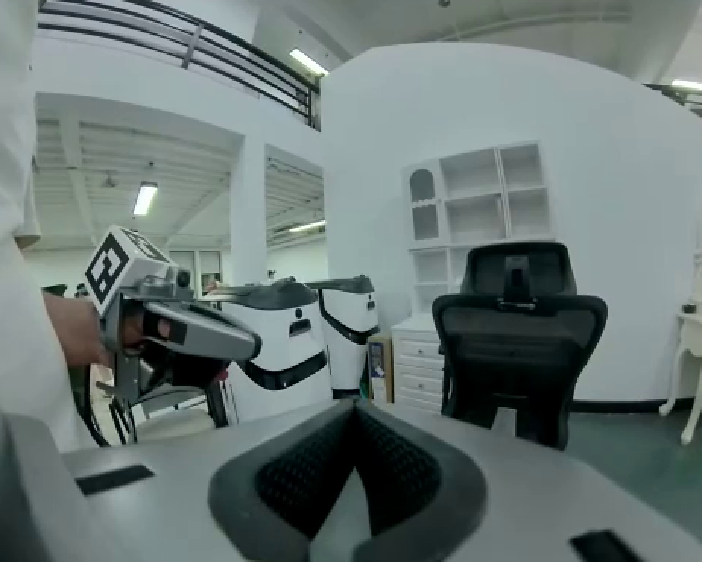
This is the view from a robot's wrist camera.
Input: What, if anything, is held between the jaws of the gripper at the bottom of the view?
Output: The gripper isn't holding anything.
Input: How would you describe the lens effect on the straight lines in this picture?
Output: Curved, wide-angle distortion
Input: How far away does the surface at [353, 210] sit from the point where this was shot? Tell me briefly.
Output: 7.0 ft from the camera.
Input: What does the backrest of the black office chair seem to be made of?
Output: Mesh fabric with a plastic frame
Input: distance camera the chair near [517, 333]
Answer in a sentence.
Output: I'd estimate 1.7 ft.
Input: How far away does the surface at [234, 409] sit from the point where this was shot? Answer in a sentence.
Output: The depth is 3.1 ft.
